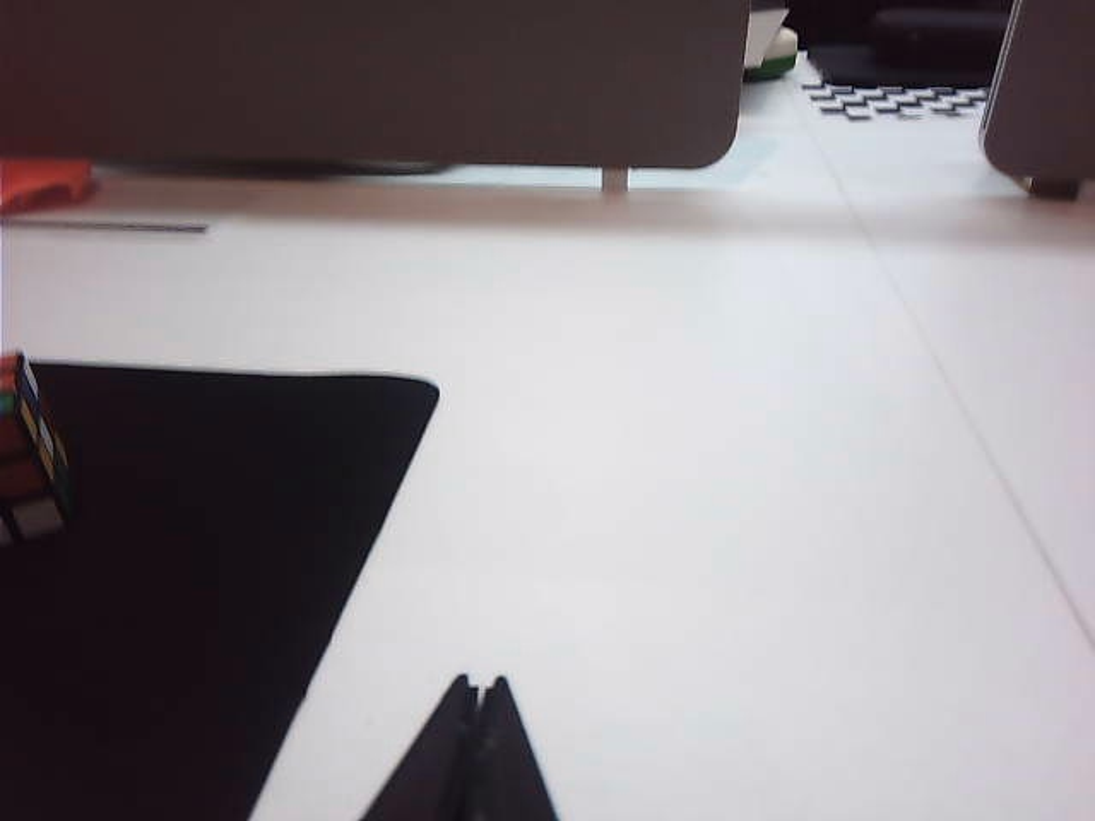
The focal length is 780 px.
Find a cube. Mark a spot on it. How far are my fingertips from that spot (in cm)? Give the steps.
Where the fingertips would meet: at (484, 711), depth ≈ 9.6 cm
Cube: at (36, 491), depth ≈ 32.0 cm
Forward = object depth − fingertip depth = 32.0 − 9.6 = 22.4 cm
Right of the fingertips ≈ -20.4 cm
Down from the fingertips ≈ -0.3 cm
Distance = √(forward² + right² + down²) = √(22.4² + (-20.4)² + (-0.3)²) = 30.3 cm
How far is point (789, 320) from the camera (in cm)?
49.4
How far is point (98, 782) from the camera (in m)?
0.235
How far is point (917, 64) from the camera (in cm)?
109.6
